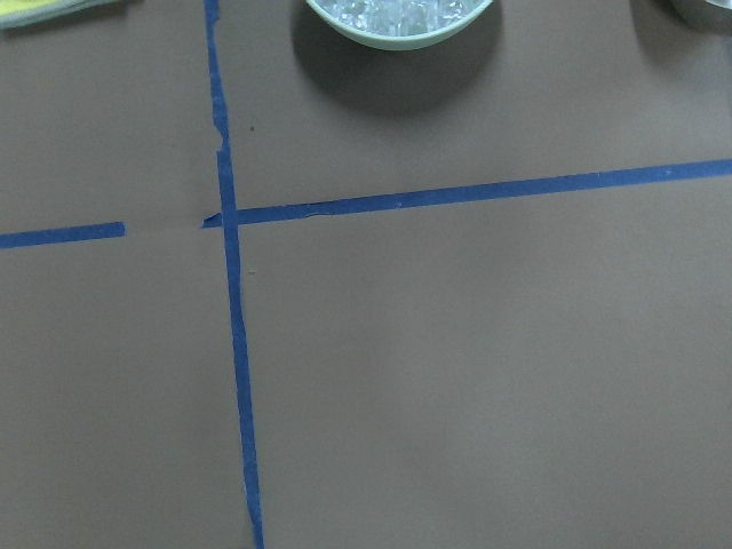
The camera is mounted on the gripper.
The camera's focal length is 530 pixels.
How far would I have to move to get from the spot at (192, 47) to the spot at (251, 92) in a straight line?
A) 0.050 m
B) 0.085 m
A) 0.050 m
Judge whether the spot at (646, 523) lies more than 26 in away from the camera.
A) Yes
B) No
B) No
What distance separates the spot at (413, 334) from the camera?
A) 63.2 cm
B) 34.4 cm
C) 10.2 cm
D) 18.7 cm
B) 34.4 cm
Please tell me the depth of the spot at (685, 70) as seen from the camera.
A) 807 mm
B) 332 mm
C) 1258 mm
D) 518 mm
B) 332 mm
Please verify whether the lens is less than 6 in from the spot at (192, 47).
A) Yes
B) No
B) No
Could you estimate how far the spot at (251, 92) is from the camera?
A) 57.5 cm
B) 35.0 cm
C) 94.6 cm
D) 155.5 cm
B) 35.0 cm
